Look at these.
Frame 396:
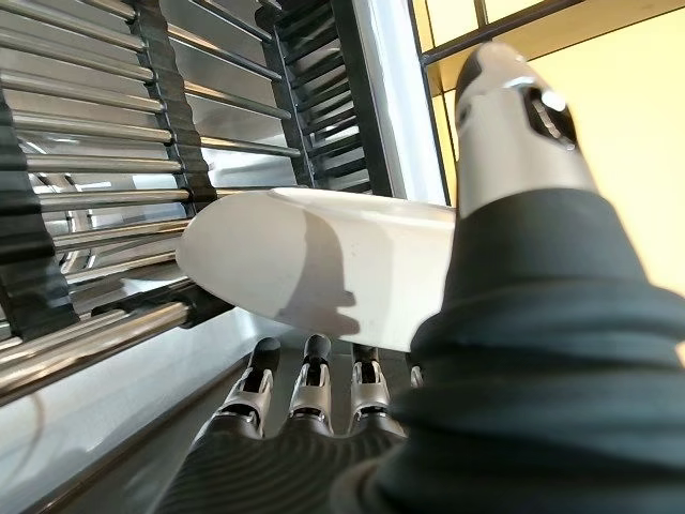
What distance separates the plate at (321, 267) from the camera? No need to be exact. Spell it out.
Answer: Ten centimetres
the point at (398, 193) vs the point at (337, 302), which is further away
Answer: The point at (398, 193)
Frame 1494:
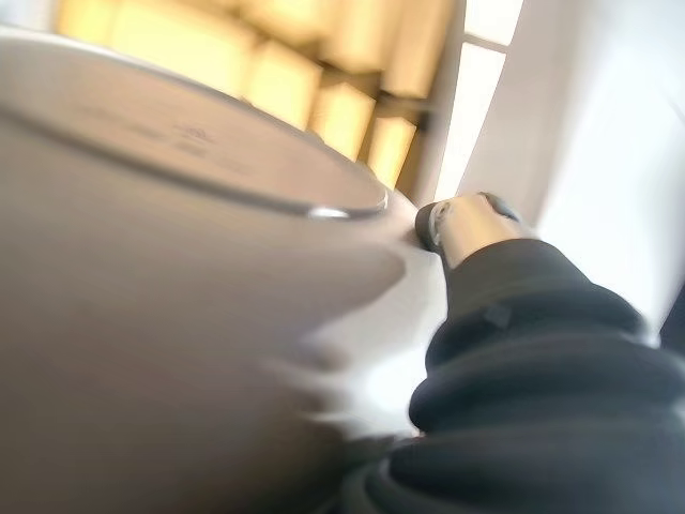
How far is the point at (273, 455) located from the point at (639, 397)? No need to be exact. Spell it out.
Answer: Five centimetres
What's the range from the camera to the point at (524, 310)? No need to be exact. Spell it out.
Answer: Five centimetres
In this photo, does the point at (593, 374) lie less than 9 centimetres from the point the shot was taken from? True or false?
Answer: True
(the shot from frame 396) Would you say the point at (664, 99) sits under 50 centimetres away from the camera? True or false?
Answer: True
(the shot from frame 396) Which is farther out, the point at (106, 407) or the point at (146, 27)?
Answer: The point at (106, 407)
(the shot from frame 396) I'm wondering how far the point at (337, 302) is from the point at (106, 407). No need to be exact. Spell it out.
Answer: Twenty-five centimetres
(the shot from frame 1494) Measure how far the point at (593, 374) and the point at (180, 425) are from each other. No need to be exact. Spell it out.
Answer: Six centimetres
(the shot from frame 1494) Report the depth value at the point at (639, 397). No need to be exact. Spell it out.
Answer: Four centimetres
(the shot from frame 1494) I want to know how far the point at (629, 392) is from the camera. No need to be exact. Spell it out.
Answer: Four centimetres
